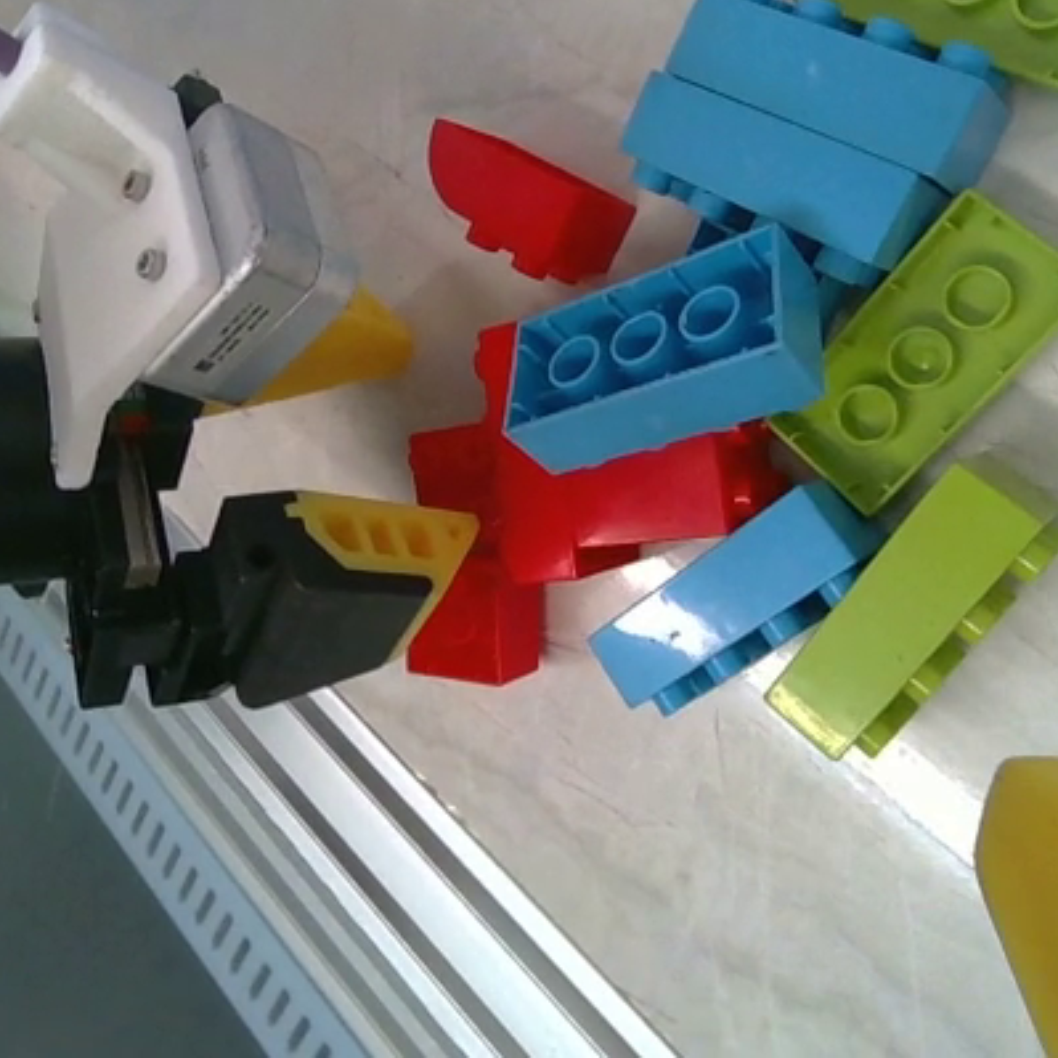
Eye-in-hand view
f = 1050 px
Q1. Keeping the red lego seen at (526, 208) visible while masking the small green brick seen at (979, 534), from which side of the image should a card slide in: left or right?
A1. right

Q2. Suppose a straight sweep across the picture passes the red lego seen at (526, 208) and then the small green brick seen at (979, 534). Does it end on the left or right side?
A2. right

